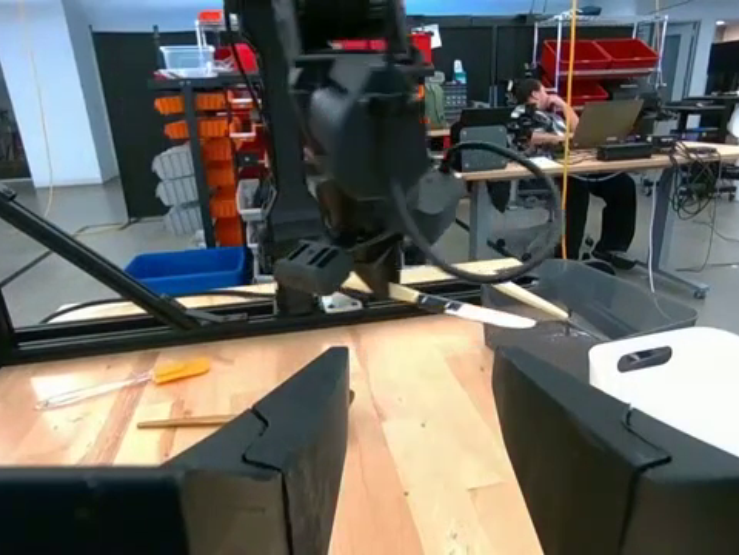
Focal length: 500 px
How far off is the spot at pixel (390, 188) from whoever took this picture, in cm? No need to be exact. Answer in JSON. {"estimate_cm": 30}
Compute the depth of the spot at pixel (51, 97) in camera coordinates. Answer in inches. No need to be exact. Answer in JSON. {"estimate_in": 181}
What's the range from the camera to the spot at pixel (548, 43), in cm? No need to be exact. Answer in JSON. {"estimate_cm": 447}
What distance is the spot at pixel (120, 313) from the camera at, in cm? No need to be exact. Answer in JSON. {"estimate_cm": 67}
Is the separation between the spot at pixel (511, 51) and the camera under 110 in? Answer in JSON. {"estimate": false}
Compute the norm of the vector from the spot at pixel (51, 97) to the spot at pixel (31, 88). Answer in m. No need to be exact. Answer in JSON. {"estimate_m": 0.18}
